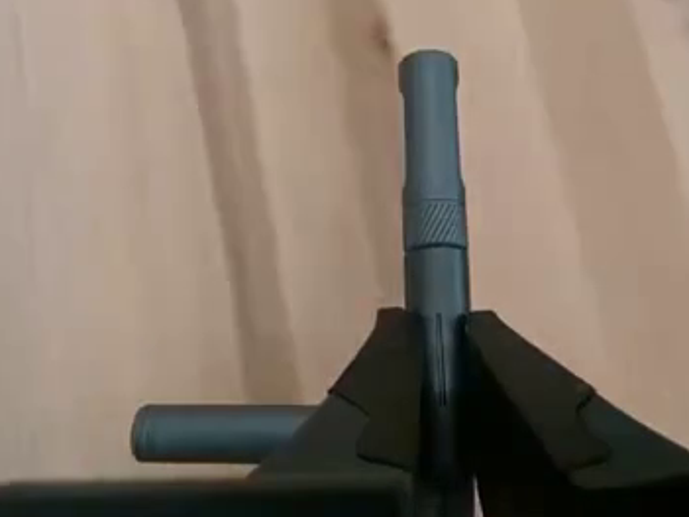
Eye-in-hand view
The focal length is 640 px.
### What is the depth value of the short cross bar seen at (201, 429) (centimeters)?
10.0 cm.

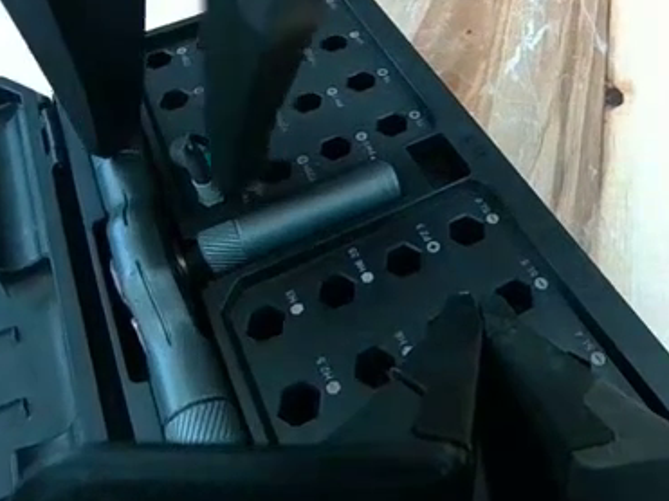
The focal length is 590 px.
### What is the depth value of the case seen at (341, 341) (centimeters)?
11.5 cm.

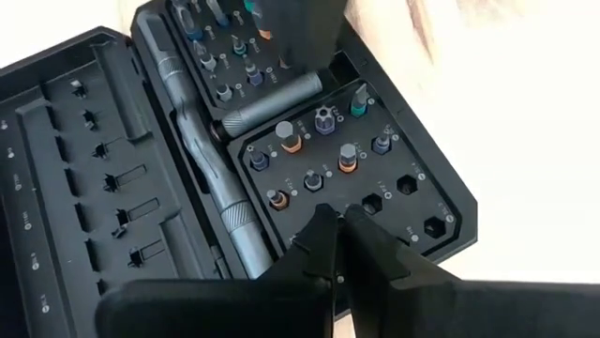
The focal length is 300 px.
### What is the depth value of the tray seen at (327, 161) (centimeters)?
12.6 cm.

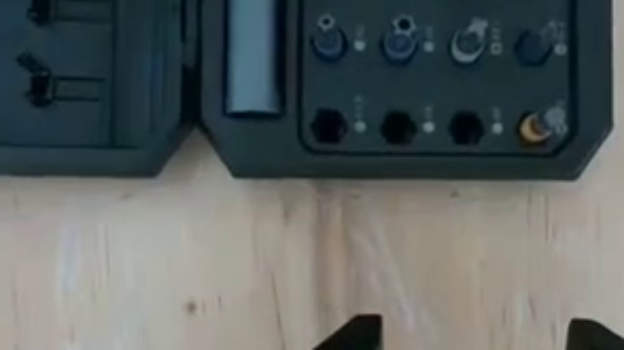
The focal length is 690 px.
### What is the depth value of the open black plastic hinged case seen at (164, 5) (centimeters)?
15.6 cm.

